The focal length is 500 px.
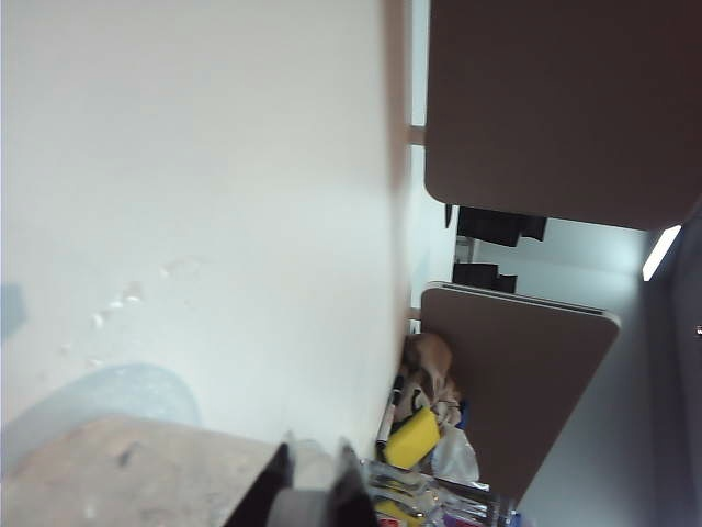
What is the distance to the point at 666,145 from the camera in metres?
0.532

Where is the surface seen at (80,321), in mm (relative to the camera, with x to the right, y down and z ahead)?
(-88, 18, 158)

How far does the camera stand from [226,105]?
21.6 cm

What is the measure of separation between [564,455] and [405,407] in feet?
15.594

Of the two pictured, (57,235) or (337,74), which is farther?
(337,74)

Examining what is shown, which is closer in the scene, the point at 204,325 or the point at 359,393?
the point at 204,325

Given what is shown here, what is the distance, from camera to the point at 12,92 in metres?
0.123

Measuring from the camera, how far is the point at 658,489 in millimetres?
4638

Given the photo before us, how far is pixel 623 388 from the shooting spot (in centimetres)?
522.5

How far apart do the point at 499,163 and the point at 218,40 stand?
1.540 ft

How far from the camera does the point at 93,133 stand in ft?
0.493

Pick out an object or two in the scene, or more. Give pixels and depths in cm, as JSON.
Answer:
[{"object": "yellow sponge", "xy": [411, 437], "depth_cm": 82.7}]

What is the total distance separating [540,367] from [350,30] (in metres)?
0.764

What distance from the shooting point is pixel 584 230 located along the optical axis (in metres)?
5.929

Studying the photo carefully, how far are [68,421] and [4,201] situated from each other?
74mm

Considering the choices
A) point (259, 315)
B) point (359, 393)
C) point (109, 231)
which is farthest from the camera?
point (359, 393)

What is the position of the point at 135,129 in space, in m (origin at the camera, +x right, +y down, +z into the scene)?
(-0.075, -0.045, 0.166)

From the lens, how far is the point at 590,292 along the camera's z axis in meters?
5.909
